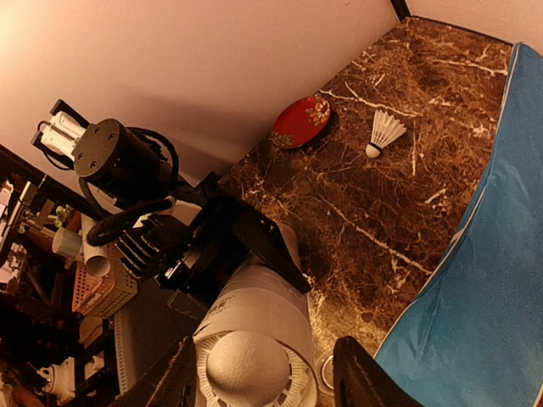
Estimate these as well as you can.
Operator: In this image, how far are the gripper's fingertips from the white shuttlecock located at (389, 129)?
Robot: 44.9 cm.
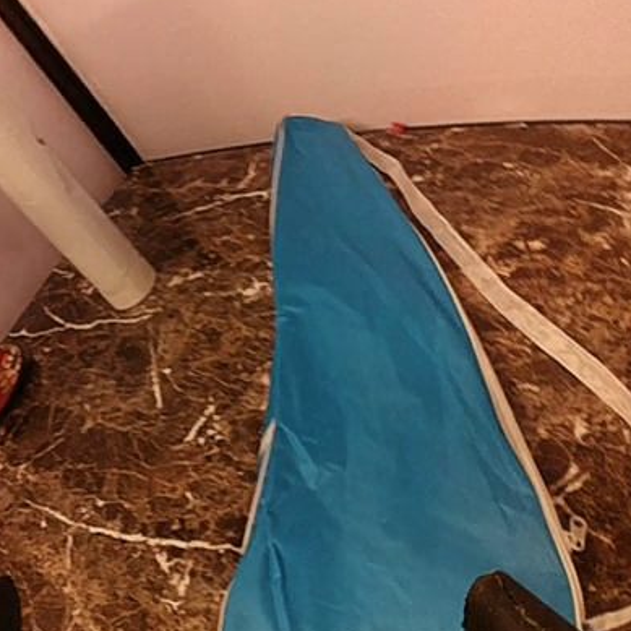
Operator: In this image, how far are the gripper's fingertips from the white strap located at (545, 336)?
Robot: 33.1 cm.
